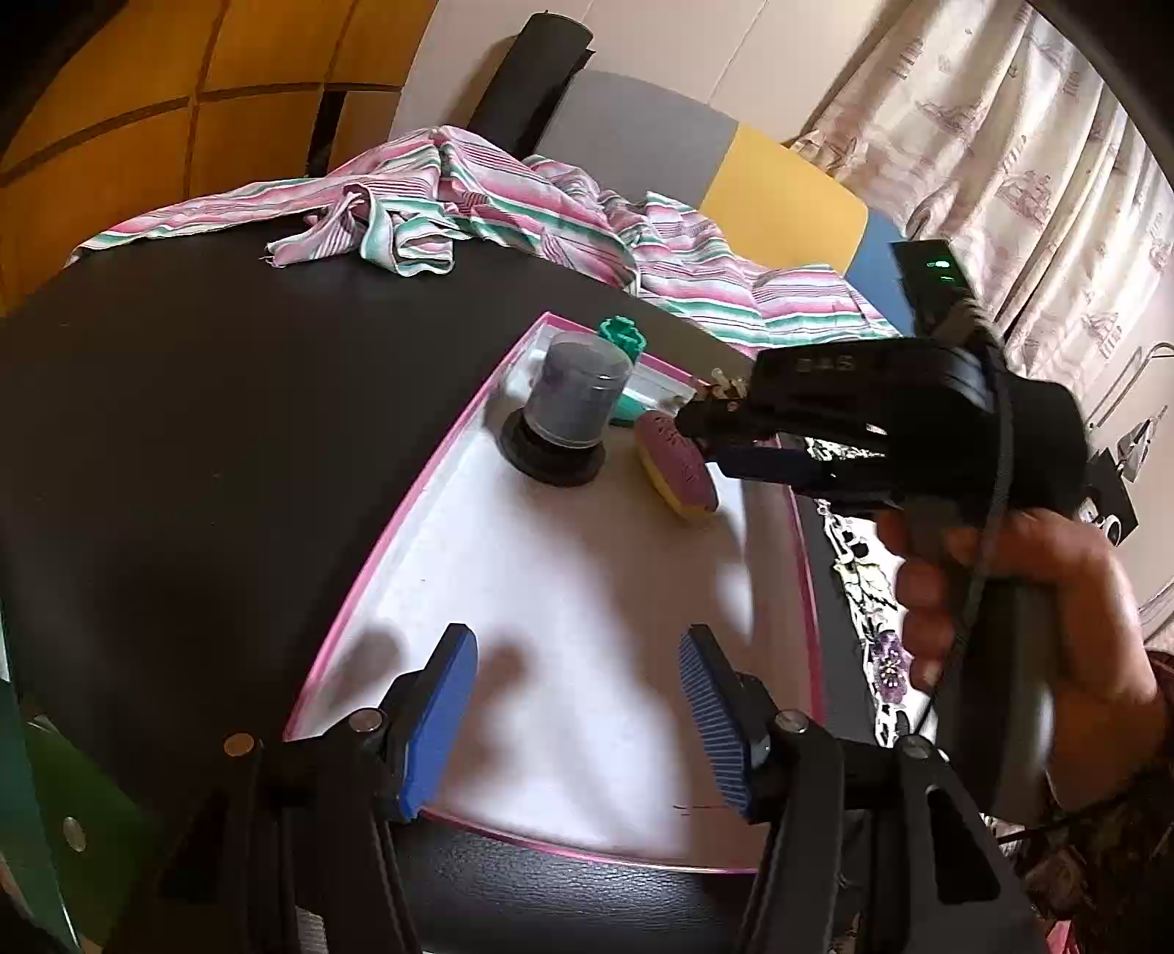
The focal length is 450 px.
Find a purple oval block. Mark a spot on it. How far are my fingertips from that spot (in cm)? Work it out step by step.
Where the fingertips would meet: at (576, 630), depth ≈ 13.1 cm
Purple oval block: at (676, 470), depth ≈ 24.0 cm
Ahead = object depth - fingertip depth = 24.0 - 13.1 = 10.9 cm
Right of the fingertips ≈ 5.4 cm
Down from the fingertips ≈ -5.8 cm
Total distance = √(ahead² + right² + down²) = √(10.9² + 5.4² + (-5.8)²) = 13.5 cm
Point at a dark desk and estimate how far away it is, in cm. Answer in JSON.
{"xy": [221, 441], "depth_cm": 17.5}
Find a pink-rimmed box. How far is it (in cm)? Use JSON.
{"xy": [413, 514], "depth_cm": 16.8}
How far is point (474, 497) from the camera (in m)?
0.209
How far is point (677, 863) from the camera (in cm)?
13.1
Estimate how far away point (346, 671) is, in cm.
13.7
